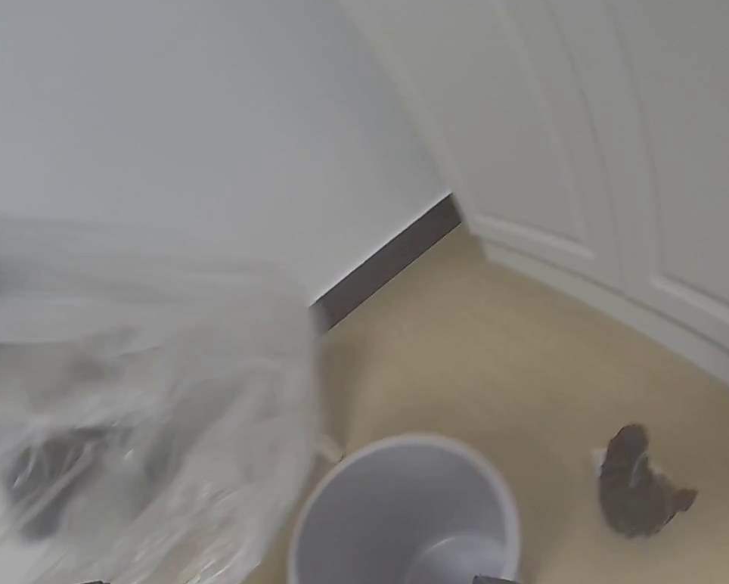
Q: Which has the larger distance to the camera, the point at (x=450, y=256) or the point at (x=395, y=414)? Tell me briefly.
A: The point at (x=450, y=256), by depth.
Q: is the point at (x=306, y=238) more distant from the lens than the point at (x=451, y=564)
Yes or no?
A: yes
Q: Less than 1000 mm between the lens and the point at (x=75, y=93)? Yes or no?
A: yes
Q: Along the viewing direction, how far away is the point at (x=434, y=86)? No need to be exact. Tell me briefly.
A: Estimated at 646 mm.
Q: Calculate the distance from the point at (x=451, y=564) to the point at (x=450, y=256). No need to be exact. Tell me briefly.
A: About 761 mm apart.
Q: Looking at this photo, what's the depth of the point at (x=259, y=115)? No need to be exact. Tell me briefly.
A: 837 mm.
